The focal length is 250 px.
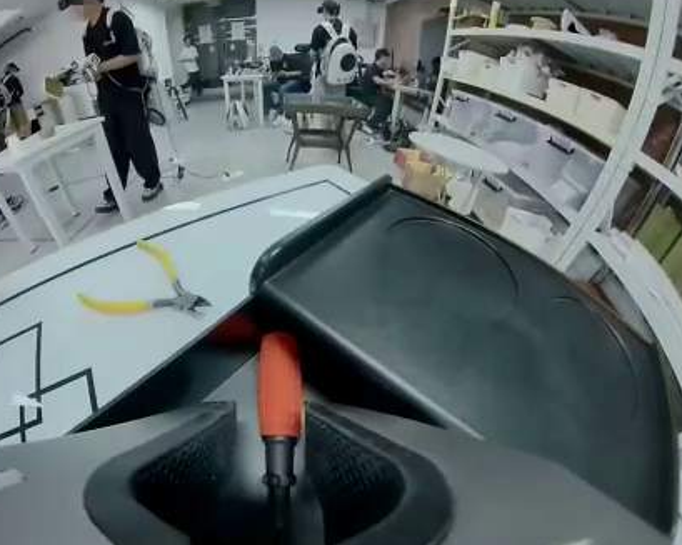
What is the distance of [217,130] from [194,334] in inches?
154.70

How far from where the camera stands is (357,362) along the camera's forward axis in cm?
9.3

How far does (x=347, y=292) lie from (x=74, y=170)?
383.7 centimetres

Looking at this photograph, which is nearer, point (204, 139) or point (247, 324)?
point (247, 324)

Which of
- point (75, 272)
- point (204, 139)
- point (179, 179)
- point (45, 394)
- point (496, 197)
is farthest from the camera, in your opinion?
point (204, 139)

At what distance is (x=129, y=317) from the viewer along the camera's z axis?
0.494 ft

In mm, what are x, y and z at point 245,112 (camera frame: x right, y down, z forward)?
(-1247, -2346, 3106)

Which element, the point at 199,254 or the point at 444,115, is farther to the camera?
the point at 444,115

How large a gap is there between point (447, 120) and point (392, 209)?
264.6 cm

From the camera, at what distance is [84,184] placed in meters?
1.66

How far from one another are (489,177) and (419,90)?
2.48 meters

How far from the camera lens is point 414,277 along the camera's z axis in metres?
0.13

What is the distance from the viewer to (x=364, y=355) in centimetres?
9.4

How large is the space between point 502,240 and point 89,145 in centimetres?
496.4

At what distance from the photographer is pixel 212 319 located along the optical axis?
0.17 m

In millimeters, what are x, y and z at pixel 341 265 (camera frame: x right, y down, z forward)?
(0, -3, 124)

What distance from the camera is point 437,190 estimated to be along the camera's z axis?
225.2cm

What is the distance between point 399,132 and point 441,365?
3.57 metres

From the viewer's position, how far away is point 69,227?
121.6 centimetres

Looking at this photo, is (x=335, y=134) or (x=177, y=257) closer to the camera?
(x=177, y=257)

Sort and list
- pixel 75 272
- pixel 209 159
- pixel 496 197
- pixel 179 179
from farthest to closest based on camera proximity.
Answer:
pixel 209 159
pixel 179 179
pixel 496 197
pixel 75 272

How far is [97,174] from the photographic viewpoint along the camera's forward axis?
183.5 cm

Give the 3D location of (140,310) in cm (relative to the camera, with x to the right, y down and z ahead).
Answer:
(-15.6, 3.1, 15.7)
